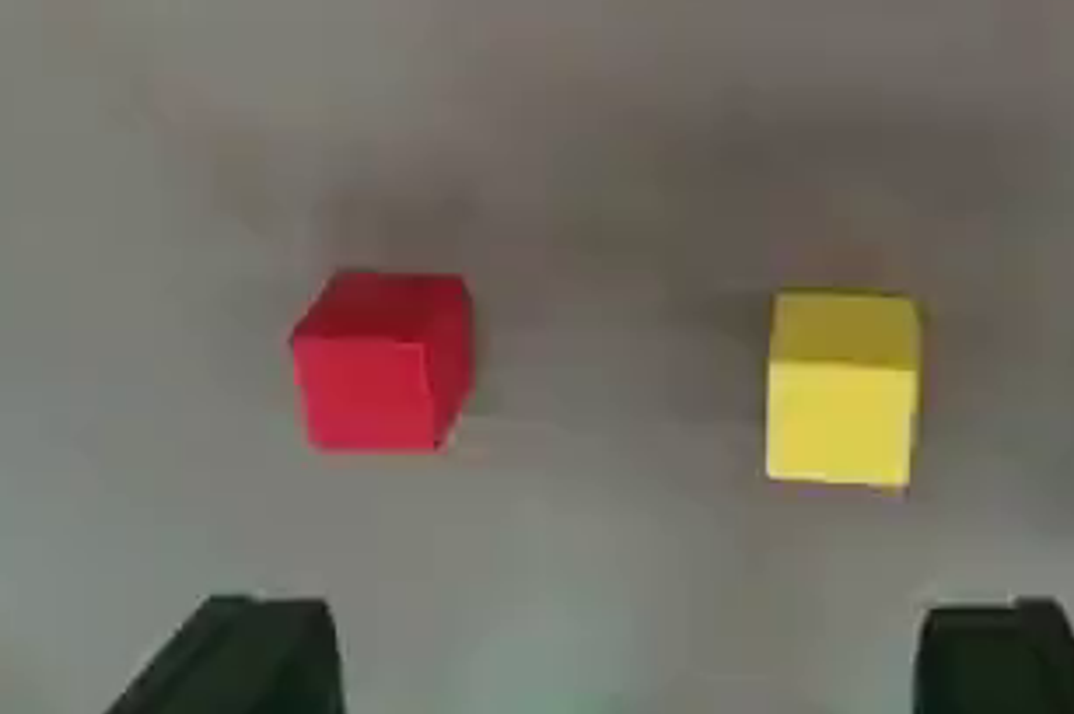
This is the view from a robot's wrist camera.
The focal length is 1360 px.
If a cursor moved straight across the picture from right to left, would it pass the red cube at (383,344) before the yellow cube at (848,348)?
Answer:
no
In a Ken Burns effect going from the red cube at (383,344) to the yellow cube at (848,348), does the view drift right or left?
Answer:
right
